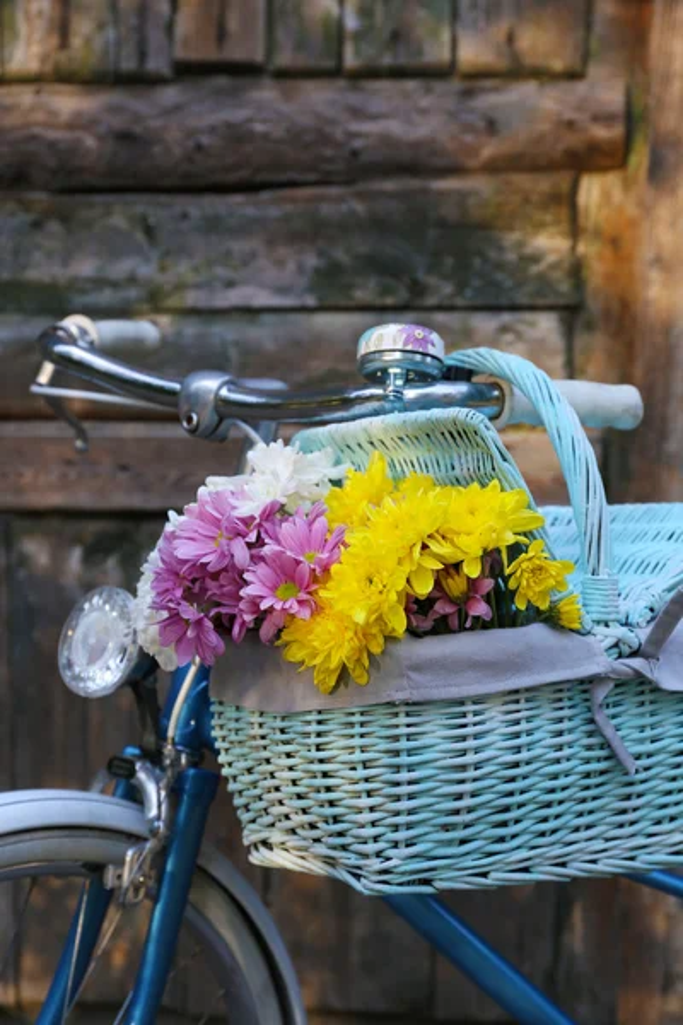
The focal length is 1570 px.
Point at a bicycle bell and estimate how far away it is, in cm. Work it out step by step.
Pixel: (400, 356)
Endpoints: (357, 354), (443, 356)
Size in pixels = sqrt((443 - 357)^2 + (356 - 354)^2) = 86 px
Real size: about 5.9 cm
Distance = focal length * real size / size in pixels = 1570 * 5.9 / 86 = 107.7 cm
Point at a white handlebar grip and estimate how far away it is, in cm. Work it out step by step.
Pixel: (586, 405)
Endpoints: (509, 405), (641, 405)
Size in pixels = 641 - 509 = 132 px
Real size: about 10.0 cm
Distance = focal length * real size / size in pixels = 1570 * 10.0 / 132 = 118.9 cm
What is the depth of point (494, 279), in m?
1.72
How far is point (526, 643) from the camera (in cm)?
99.1
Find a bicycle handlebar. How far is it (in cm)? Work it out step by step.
Pixel: (268, 404)
Endpoints: (43, 368), (637, 419)
Size in pixels = sqrt((637 - 43)^2 + (419 - 368)^2) = 596 px
Real size: about 43.1 cm
Distance = focal length * real size / size in pixels = 1570 * 43.1 / 596 = 113.5 cm
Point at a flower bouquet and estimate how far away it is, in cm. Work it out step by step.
Pixel: (345, 564)
Endpoints: (144, 574), (571, 564)
Size in pixels = sqrt((571 - 144)^2 + (574 - 564)^2) = 427 px
Real size: about 26.9 cm
Distance = focal length * real size / size in pixels = 1570 * 26.9 / 427 = 98.9 cm
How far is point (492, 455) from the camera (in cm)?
98.5
